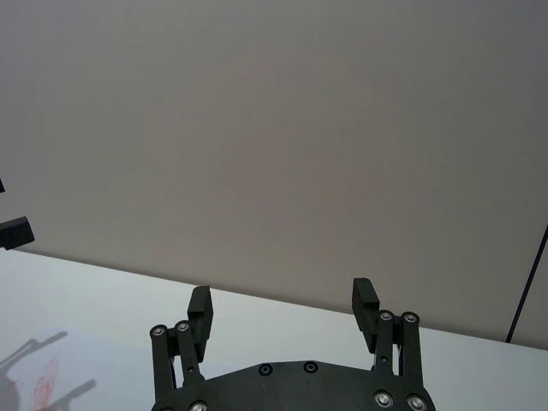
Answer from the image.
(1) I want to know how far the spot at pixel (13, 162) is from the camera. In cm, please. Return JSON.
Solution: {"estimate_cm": 50.3}
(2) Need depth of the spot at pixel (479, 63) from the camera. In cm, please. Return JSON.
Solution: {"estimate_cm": 28.7}
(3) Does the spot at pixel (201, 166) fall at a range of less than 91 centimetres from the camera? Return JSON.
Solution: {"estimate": true}
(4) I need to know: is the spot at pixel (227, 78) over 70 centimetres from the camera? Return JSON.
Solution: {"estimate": false}
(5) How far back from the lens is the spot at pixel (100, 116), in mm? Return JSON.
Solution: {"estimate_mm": 423}
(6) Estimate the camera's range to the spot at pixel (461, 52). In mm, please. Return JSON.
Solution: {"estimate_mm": 288}
